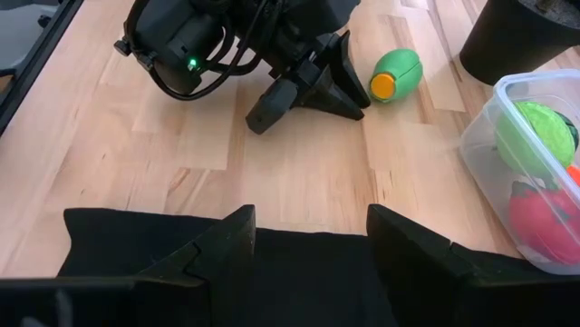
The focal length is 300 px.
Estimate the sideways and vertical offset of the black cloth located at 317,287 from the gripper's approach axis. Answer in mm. 11 mm to the right; 105 mm down
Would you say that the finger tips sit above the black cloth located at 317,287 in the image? yes
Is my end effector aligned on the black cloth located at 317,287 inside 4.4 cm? no
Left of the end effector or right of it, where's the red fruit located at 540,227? right
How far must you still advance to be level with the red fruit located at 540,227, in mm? 112 mm
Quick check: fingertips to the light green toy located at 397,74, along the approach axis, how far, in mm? 228 mm
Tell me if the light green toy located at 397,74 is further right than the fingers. yes
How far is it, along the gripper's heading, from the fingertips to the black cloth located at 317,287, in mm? 77 mm
